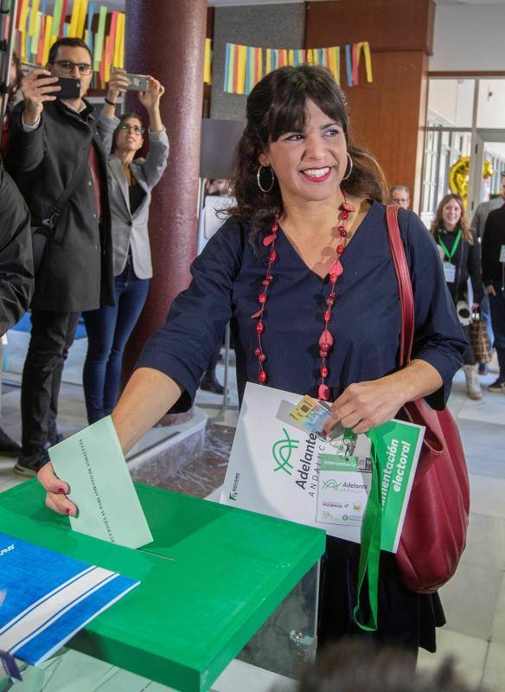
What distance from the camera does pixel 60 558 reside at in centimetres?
90

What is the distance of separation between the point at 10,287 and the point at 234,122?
3.03 metres

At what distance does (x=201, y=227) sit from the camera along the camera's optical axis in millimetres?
5027

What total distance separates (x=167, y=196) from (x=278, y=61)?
16.8ft

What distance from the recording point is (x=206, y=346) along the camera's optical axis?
144cm

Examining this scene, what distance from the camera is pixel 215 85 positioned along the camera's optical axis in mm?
9289

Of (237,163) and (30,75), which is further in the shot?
(30,75)

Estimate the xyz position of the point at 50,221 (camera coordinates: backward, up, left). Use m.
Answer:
(-3.26, 0.51, 0.84)

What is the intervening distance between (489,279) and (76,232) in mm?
3861

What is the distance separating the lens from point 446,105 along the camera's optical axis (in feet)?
33.5

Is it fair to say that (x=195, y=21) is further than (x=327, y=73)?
Yes

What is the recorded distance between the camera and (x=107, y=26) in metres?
9.93

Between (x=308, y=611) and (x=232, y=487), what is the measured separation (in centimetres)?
40

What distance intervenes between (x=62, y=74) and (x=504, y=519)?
2678 millimetres

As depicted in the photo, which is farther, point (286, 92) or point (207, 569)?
point (286, 92)

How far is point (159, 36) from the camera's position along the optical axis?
390cm

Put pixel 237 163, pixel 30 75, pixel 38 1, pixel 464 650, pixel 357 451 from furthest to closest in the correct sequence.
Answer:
pixel 38 1 > pixel 30 75 > pixel 464 650 > pixel 237 163 > pixel 357 451

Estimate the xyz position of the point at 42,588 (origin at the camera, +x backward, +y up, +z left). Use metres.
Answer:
(-0.82, -0.25, 0.22)

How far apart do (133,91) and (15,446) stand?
5.97 ft

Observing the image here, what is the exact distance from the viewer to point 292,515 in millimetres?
1368

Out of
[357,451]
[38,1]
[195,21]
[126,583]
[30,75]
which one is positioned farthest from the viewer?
[38,1]

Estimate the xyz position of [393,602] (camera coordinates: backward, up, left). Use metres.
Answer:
(-1.50, -0.49, -0.27)

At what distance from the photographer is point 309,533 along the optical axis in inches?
40.6
